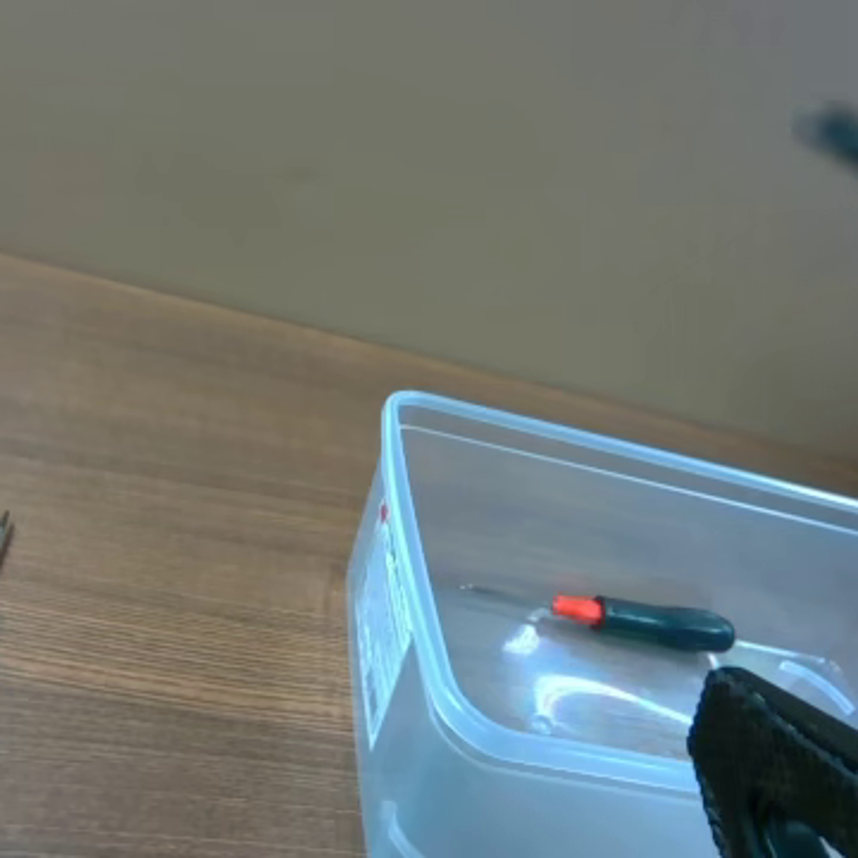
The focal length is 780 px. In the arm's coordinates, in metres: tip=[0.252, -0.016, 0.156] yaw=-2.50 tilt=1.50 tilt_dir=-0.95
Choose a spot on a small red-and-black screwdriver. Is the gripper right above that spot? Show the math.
Small red-and-black screwdriver: at (644, 625)
Spot straight below the gripper: below the picture
Offset right in the picture ≈ 0.203 m
Offset up in the picture ≈ 0.215 m
Picture right, in the arm's axes = (cos(yaw), sin(yaw)) = (cos(-2.50), sin(-2.50)) = (-0.801, -0.598)
Picture up, in the arm's axes = (-sin(yaw), cos(yaw)) = (0.598, -0.801)
Move = offset right * picture right + offset up * picture up = 0.203 * (-0.801, -0.598) + 0.215 * (0.598, -0.801) = (-0.034, -0.294) m
Goal = tip + move = (0.252, -0.016) + (-0.034, -0.294) = (0.218, -0.310) m
Length of the move = sqrt((-0.034)^2 + (-0.294)^2) = 0.296 m
Lined up (within 0.02 m)? 0.296 >= 0.02, so no
